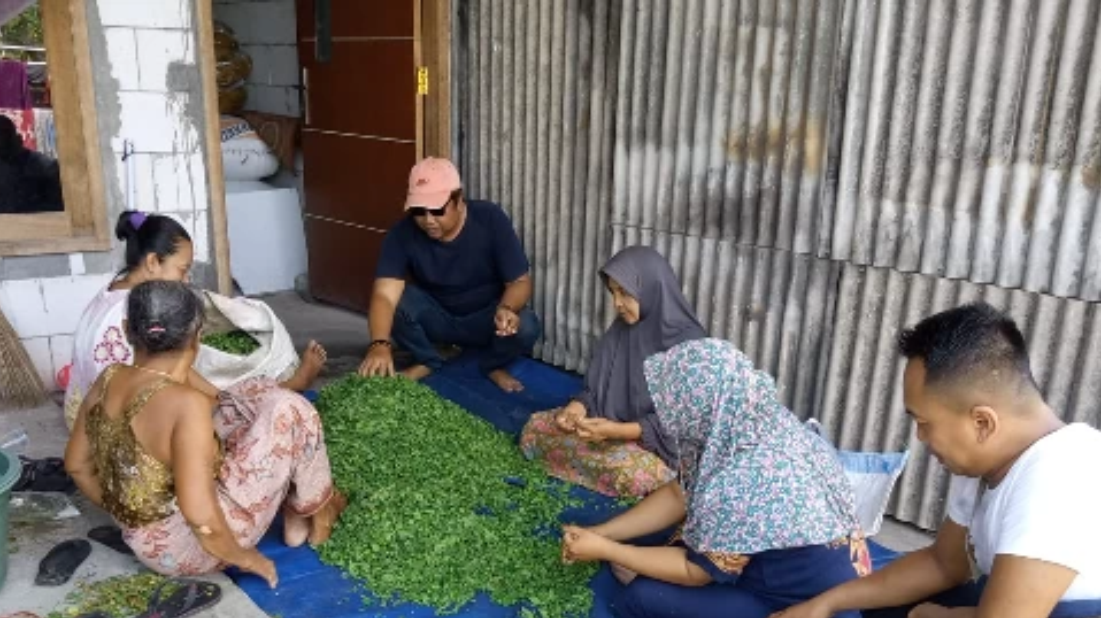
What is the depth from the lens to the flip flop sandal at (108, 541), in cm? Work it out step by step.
Edge pixels: (87, 532), (133, 552)
Real size across the line of sight ≈ 17.9 cm
Size in pixels = √((133 − 87)² + (552 − 532)²) = 50 px
Focal length ≈ 980 px
Distance from the camera = focal length × real size / size in pixels = 980 × 17.9 / 50 = 350.8 cm
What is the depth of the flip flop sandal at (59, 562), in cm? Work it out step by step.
Edge pixels: (80, 538), (42, 586)
Real size across the line of sight ≈ 20.2 cm
Size in pixels = √((80 − 42)² + (586 − 538)²) = 61 px
Distance from the camera = focal length × real size / size in pixels = 980 × 20.2 / 61 = 324.5 cm
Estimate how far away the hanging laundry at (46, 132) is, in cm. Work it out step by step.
Edge pixels: (44, 107), (47, 155)
Real size across the line of sight ≈ 24.5 cm
Size in pixels = √((47 − 44)² + (155 − 107)²) = 48 px
Distance from the camera = focal length × real size / size in pixels = 980 × 24.5 / 48 = 500.2 cm
